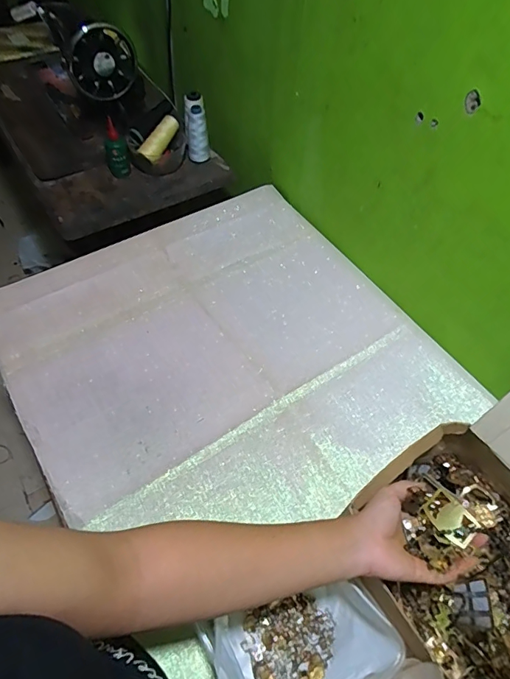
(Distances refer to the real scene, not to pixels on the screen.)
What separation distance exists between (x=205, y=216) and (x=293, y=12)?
14.40 inches

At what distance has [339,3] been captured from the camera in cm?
62.8

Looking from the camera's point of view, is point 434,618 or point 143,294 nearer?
point 434,618

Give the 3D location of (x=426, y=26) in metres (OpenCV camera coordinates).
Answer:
(0.206, -0.377, 0.531)

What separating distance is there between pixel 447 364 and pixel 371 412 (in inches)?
6.49

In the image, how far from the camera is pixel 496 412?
506 mm

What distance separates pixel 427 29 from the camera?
0.532 m

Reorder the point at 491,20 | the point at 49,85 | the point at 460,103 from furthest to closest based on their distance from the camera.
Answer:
1. the point at 49,85
2. the point at 460,103
3. the point at 491,20

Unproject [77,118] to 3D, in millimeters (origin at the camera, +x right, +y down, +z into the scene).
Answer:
(-403, -504, 1003)

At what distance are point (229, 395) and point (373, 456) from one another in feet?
0.725

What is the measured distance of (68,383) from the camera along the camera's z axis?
658 mm

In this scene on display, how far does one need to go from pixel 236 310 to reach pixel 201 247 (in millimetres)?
167

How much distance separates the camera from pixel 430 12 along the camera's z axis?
0.520 m

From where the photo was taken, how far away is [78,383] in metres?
0.658

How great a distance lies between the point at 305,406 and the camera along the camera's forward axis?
2.144 ft

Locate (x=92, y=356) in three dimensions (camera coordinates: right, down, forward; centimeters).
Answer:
(-25.5, 2.6, 69.3)

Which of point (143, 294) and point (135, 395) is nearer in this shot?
point (135, 395)

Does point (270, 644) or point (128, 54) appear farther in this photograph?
point (128, 54)

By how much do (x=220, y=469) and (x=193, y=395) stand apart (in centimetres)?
12.0

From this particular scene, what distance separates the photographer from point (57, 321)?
28.48 inches

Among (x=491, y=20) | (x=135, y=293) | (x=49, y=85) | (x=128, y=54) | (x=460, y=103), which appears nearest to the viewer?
(x=491, y=20)

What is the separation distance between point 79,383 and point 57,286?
0.658ft

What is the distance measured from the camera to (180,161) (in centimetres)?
97.5
